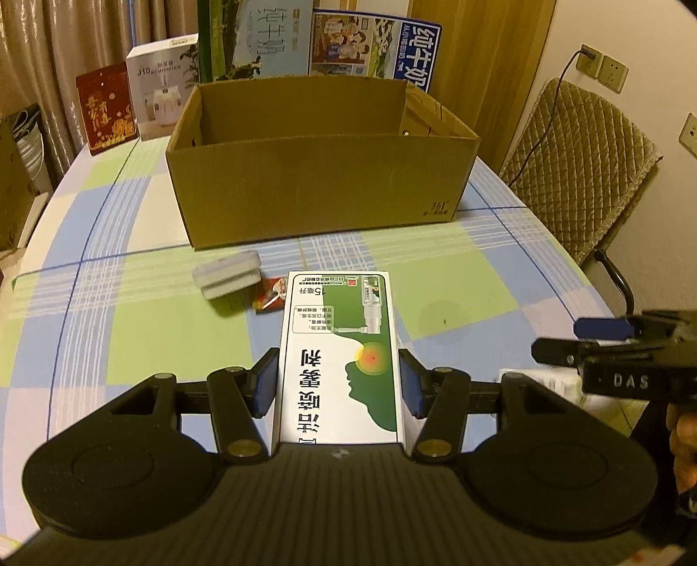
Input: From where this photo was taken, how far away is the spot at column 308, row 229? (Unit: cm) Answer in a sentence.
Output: Seen from the camera, the spot at column 308, row 229 lies at a depth of 36.5 centimeters.
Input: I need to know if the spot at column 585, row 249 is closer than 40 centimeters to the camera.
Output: no
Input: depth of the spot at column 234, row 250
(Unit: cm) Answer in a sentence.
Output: Seen from the camera, the spot at column 234, row 250 lies at a depth of 35.1 centimeters.
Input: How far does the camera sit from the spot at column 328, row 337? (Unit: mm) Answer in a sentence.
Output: The spot at column 328, row 337 appears at a camera distance of 145 millimeters.
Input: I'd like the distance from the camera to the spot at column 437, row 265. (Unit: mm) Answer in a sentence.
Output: The depth of the spot at column 437, row 265 is 363 millimeters.
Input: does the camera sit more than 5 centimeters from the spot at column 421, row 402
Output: yes
